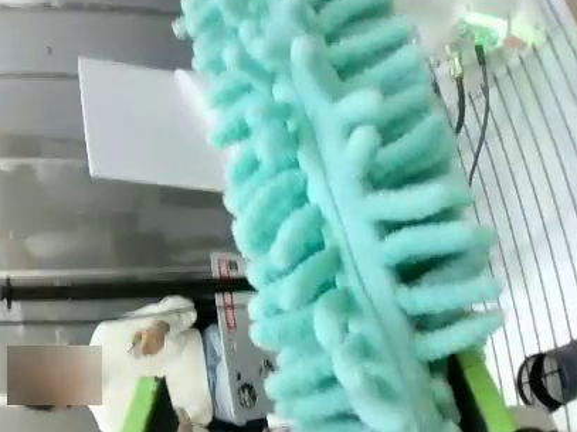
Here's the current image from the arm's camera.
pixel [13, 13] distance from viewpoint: 2782 mm
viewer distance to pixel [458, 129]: 776 mm
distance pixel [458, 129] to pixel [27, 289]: 654 mm
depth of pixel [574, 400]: 544 mm
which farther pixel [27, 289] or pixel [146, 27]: pixel [146, 27]
